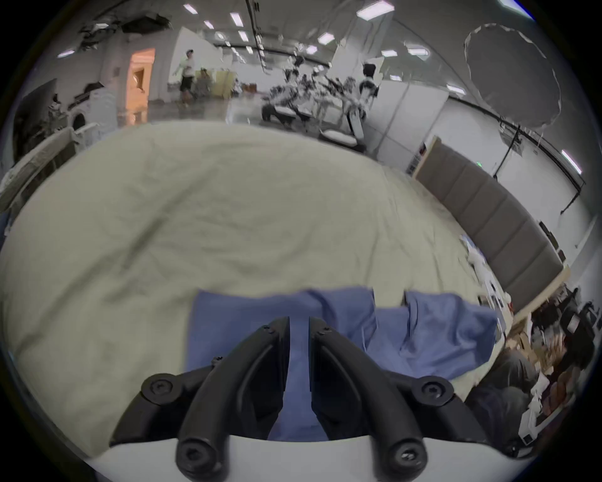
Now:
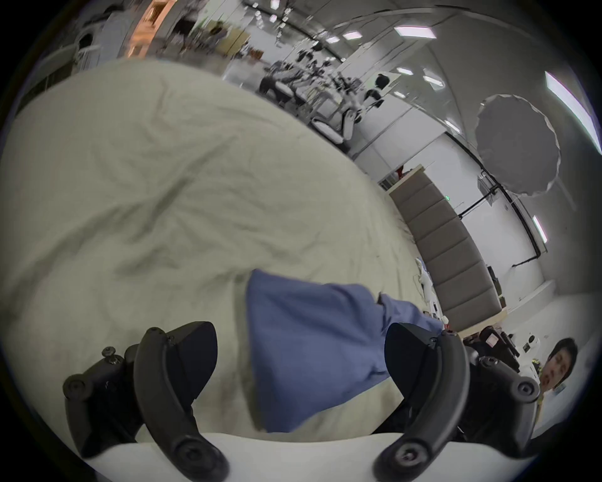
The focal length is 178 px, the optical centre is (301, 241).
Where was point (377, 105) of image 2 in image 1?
[375, 94]
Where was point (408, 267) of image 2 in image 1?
[450, 250]
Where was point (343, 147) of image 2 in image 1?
[359, 147]
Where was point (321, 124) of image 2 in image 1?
[331, 132]
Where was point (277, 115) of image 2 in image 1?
[270, 137]
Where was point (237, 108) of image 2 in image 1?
[222, 143]
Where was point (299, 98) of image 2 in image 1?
[304, 115]
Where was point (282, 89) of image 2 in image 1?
[282, 111]
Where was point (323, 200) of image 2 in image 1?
[319, 202]
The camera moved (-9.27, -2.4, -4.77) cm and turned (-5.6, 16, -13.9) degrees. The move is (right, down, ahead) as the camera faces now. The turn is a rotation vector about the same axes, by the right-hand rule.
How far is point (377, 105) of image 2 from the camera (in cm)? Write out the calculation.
Same point in image 1: (375, 94)
Lens distortion: too large to triangulate
Depth by eye: about 189.7 cm
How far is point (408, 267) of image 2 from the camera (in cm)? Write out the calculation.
Same point in image 1: (450, 250)
Lens distortion: too large to triangulate
Depth by eye: about 63.0 cm
